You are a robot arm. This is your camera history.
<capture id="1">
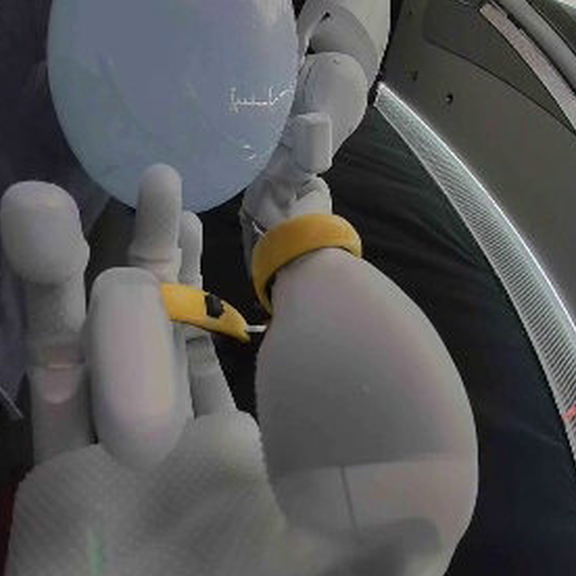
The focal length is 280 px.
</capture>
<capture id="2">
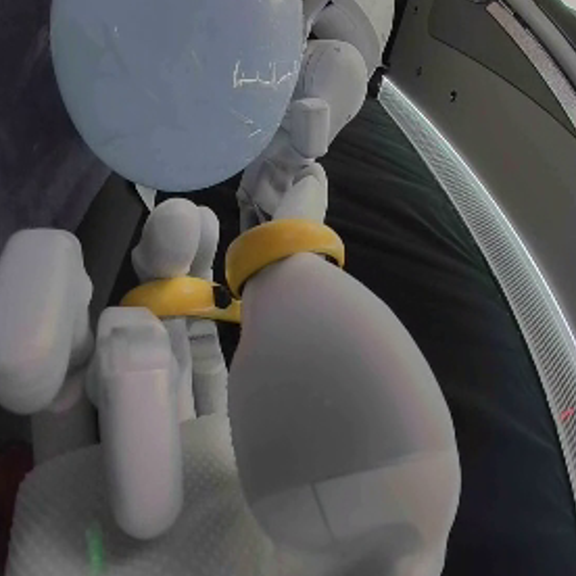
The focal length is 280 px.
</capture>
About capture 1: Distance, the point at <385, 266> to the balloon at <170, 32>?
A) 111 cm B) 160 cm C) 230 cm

A)

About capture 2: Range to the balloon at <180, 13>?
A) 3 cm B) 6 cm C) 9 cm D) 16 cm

C)

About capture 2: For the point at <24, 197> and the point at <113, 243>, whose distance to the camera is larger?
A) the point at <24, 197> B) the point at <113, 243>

B)

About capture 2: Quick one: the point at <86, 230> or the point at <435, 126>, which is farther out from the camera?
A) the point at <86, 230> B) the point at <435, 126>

B)

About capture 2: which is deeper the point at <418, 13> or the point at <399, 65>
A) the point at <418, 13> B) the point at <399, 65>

B)

